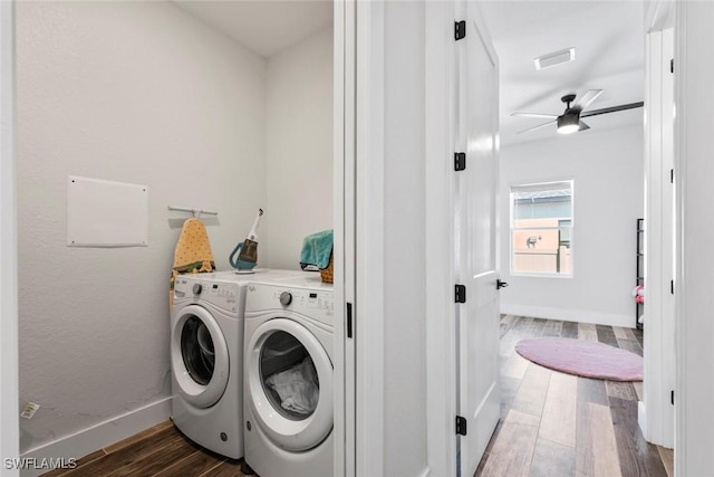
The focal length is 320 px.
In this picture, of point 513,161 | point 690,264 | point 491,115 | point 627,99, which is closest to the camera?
point 690,264

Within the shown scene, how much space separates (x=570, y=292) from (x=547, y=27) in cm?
358

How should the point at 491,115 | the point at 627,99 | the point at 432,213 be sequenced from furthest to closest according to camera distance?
the point at 627,99 → the point at 491,115 → the point at 432,213

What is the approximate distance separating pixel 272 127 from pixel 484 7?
1.77 metres

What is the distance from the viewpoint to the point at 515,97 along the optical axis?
3.41 meters

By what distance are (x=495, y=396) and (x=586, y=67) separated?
2827 millimetres

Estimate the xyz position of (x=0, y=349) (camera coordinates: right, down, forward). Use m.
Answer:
(-0.39, 0.12, 0.36)

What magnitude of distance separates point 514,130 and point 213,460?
4687mm

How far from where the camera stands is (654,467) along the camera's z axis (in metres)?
1.59

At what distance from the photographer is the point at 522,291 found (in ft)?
16.1

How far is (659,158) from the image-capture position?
177 centimetres

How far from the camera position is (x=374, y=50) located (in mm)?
1021

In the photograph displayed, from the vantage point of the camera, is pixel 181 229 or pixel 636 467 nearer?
pixel 636 467

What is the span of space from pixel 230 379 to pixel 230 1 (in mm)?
2342

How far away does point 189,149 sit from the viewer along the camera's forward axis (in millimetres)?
2229

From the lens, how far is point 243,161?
2584 millimetres

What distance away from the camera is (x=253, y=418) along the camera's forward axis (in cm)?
152

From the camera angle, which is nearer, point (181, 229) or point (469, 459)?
point (469, 459)

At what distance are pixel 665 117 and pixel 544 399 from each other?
1896 millimetres

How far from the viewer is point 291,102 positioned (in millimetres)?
2615

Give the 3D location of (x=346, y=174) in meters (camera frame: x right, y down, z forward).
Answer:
(-0.03, -0.20, 1.00)

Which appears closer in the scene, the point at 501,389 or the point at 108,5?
the point at 108,5

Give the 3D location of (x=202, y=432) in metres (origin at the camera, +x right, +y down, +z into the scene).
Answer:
(-0.83, 1.05, 1.74)
